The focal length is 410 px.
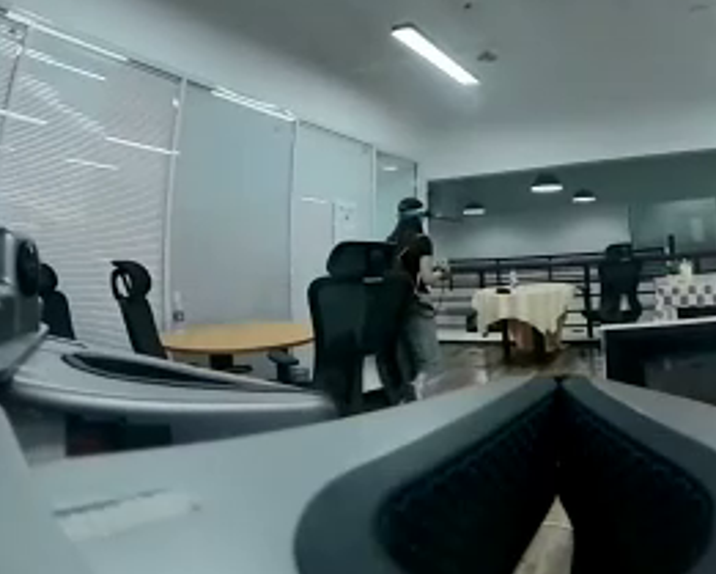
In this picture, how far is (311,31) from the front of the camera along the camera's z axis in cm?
384.4

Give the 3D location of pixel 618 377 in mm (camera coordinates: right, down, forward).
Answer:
(426, 182, 637)

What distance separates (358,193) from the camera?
4422 mm

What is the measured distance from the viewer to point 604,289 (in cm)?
346.5

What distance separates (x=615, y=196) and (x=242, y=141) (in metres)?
4.244

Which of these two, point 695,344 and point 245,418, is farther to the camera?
point 695,344

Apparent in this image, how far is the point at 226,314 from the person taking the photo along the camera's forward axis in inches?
139.24

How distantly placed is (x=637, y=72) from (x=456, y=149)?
2.451 meters

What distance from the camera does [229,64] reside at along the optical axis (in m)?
3.362

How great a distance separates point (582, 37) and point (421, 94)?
2.232 meters

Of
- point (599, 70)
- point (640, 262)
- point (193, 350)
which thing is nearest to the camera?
point (193, 350)

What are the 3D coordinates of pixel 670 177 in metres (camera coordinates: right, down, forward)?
(3.743, -1.242, 3.982)

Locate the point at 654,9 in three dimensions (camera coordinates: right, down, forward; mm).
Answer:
(2673, -2706, 2717)

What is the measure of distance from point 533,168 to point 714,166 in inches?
93.91

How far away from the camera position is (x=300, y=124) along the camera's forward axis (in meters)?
3.899

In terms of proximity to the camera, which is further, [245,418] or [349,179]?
[349,179]

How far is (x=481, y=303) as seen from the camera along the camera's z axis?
3950 millimetres

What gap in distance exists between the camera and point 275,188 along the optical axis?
149.46 inches

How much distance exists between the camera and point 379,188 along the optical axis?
4635 mm

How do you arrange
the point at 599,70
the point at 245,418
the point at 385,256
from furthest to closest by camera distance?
the point at 599,70 > the point at 385,256 > the point at 245,418

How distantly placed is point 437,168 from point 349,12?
2.195 metres

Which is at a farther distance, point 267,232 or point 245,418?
point 267,232

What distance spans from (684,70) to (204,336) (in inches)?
193.68
